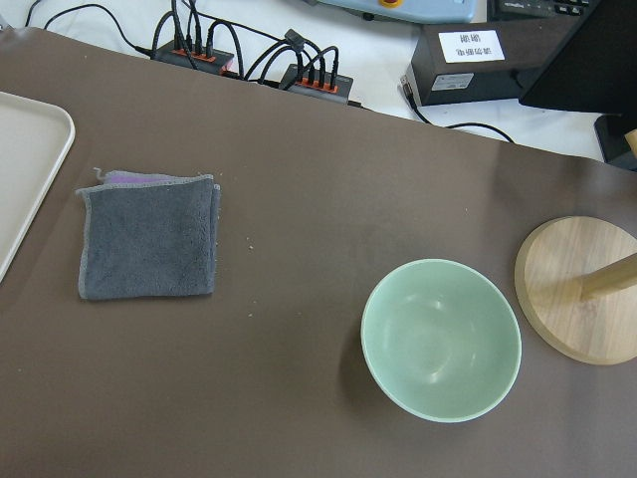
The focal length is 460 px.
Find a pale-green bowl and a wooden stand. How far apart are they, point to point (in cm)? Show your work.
Pale-green bowl: at (441, 333), depth: about 42.7 cm
Wooden stand: at (578, 299), depth: about 44.6 cm
Difference in the image plane: about 14.2 cm
Depth difference = 44.6 - 42.7 = 1.9 cm
Straight-line distance = sqrt(difference in the image plane^2 + depth difference^2) = sqrt(14.2^2 + 1.9^2) = 14.3 cm
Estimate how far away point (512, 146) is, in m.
0.515
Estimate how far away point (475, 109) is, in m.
0.653
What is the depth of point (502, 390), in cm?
37.0
